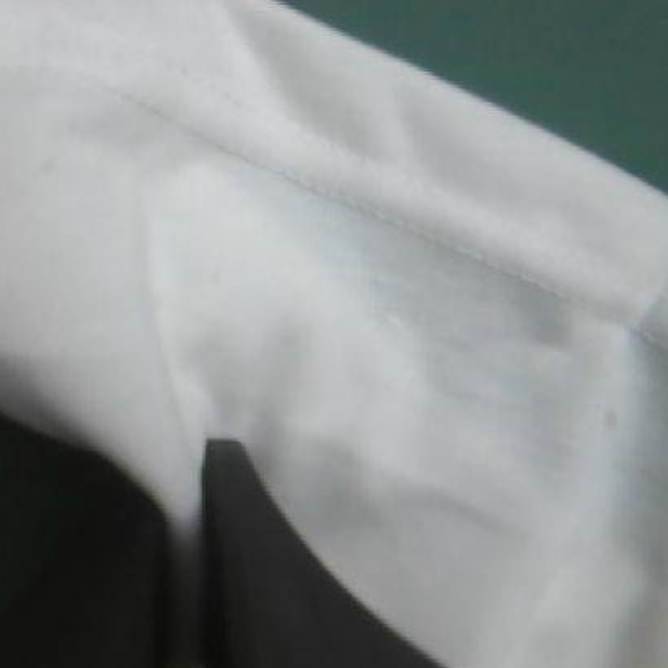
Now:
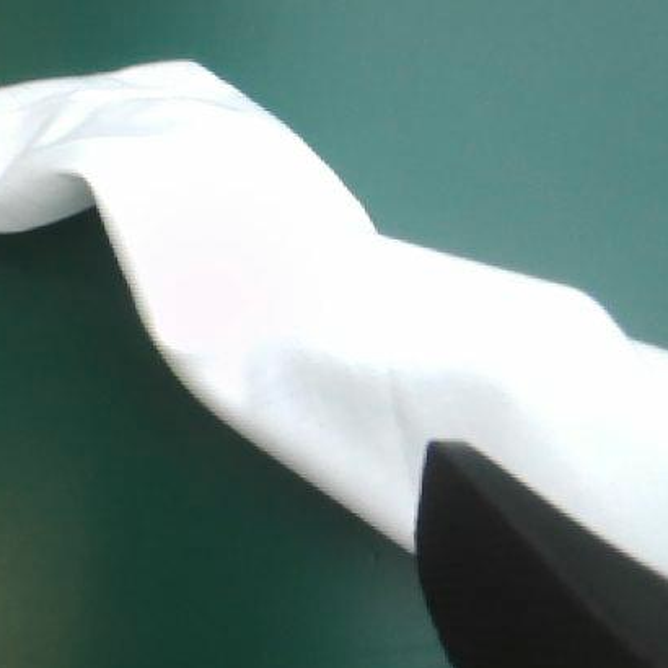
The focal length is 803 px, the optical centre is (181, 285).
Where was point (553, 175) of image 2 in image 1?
out of view
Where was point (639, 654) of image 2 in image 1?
on the gripper
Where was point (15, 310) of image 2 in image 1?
out of view
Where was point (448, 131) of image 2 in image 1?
out of view
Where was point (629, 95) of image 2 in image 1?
out of view
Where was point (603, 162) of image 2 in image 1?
out of view
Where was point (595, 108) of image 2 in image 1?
out of view
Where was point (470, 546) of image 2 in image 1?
on the gripper
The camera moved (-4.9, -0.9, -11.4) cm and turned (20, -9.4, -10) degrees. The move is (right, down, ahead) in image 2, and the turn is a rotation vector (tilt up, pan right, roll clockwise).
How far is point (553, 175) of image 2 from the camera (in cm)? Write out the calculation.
Match in image 1: out of view, so can't triangulate
Depth by eye ≈ 23.2 cm
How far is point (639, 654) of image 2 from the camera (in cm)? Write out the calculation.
Match in image 1: it moves with the camera, so can't triangulate
Depth by eye ≈ 6.7 cm
